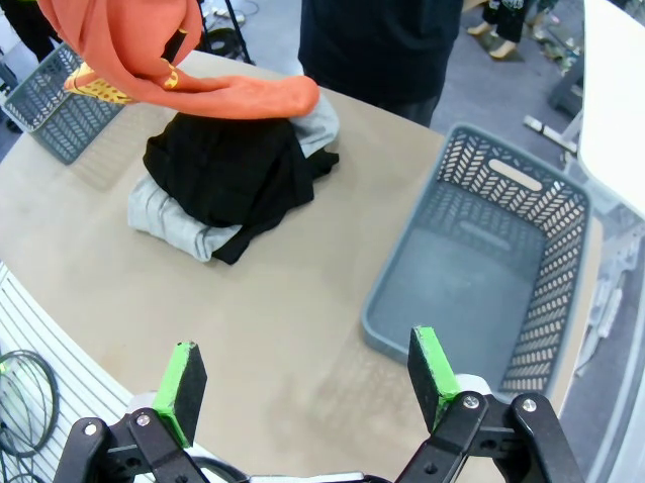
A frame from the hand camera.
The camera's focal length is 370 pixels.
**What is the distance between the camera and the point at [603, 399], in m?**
1.147 m.

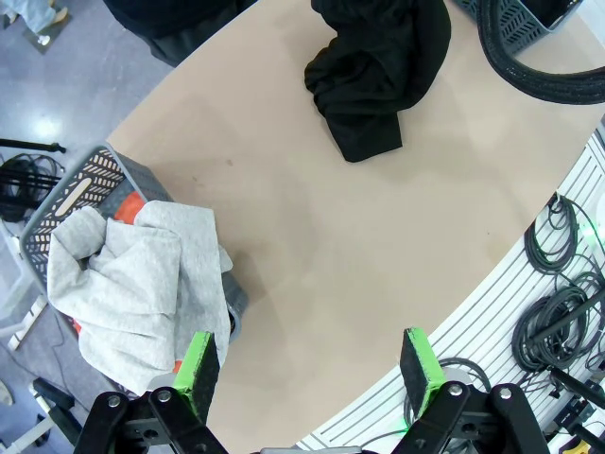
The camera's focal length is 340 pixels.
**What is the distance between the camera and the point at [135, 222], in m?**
0.381 m.

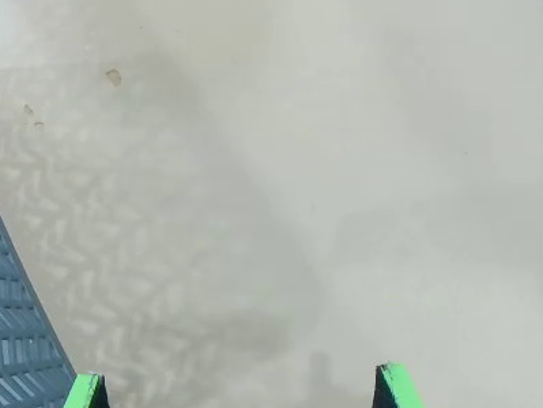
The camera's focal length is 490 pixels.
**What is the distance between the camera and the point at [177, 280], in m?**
0.251 m.

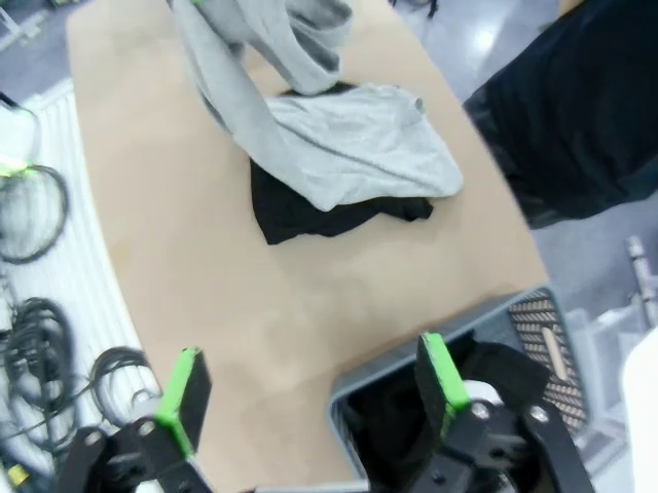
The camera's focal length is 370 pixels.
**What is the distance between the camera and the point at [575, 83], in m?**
0.418 m.

